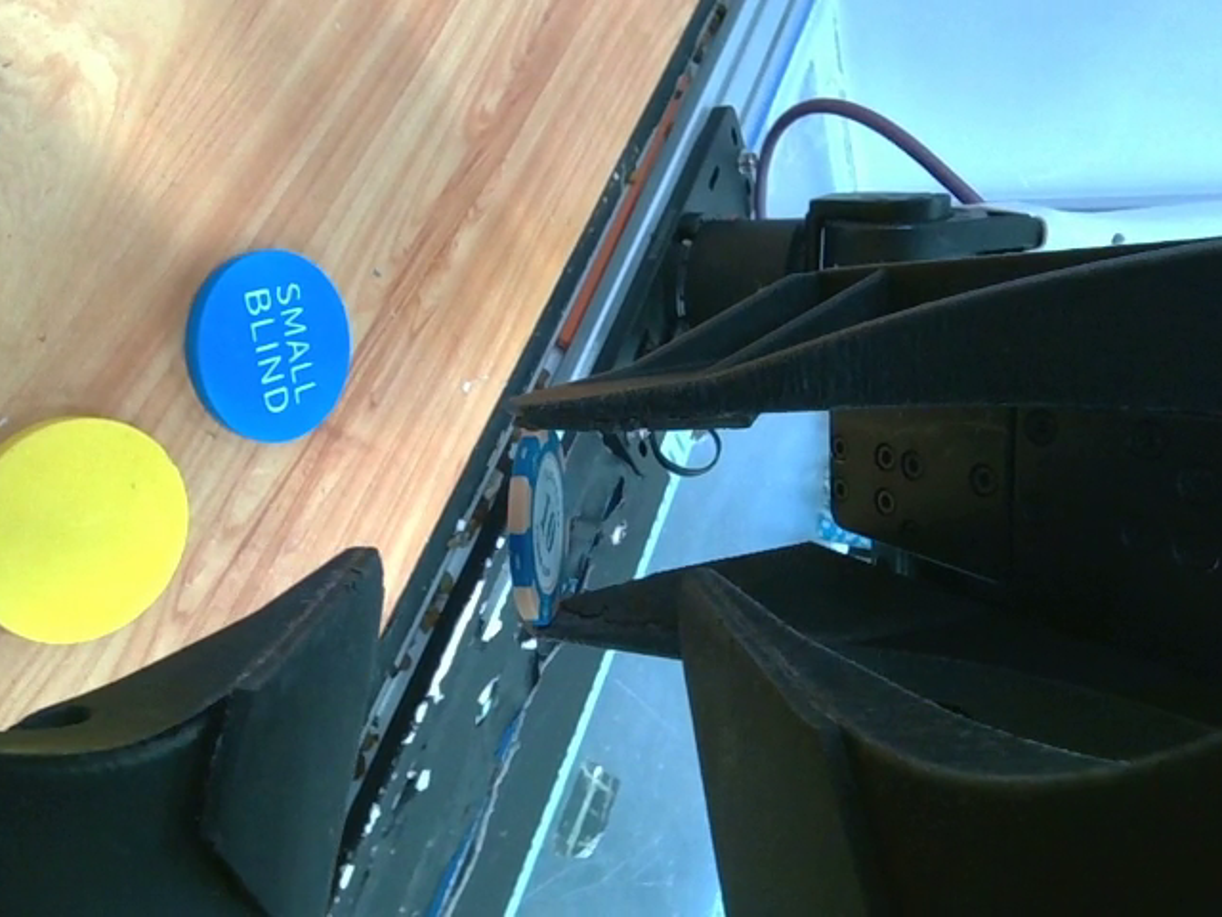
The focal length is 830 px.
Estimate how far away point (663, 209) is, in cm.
39.8
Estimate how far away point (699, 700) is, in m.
0.122
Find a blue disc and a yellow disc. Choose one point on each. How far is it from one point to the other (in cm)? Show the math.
Blue disc: at (266, 329), depth ~ 21.2 cm
Yellow disc: at (69, 520), depth ~ 17.6 cm
Gap across the image ~ 5.6 cm
Depth gap = 21.2 - 17.6 = 3.6 cm
Total distance = sqrt(gap across the image**2 + depth gap**2) = sqrt(5.6**2 + 3.6**2) = 6.7 cm
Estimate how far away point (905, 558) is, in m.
0.175
